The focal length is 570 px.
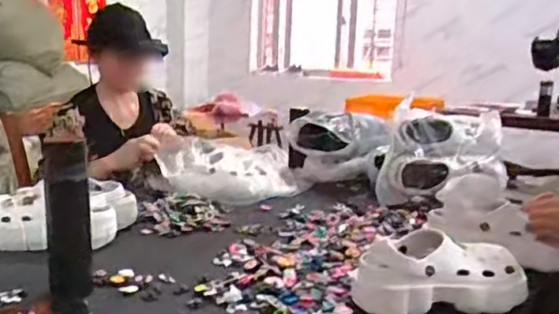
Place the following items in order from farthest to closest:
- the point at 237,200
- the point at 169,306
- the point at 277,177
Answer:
1. the point at 277,177
2. the point at 237,200
3. the point at 169,306

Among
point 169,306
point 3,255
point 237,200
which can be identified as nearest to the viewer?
point 169,306

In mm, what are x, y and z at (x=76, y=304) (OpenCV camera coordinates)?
(-291, 211, 788)

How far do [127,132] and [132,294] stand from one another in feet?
2.992

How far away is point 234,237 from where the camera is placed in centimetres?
109.7

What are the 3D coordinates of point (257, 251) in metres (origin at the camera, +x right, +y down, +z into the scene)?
(-0.039, 0.170, 1.018)

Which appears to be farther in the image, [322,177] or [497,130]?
[322,177]

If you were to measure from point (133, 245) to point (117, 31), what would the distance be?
556 millimetres

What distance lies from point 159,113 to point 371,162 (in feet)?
2.205

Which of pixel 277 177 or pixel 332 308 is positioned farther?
pixel 277 177

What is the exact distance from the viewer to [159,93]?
1693mm

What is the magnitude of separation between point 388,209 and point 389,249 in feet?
1.716

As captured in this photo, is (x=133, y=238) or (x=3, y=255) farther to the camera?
(x=133, y=238)

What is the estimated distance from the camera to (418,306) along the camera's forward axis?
80.1 cm

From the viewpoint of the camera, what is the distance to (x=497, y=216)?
1.042 m

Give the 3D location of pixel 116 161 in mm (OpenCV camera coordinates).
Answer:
(-386, 10, 1320)

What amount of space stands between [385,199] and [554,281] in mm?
422

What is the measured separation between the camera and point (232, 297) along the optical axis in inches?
32.42

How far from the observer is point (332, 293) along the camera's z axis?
84.8 cm

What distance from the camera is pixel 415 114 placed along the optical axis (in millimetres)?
1362

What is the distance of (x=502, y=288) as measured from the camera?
0.829 m

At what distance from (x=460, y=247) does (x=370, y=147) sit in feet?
2.332

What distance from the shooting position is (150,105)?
5.560 feet
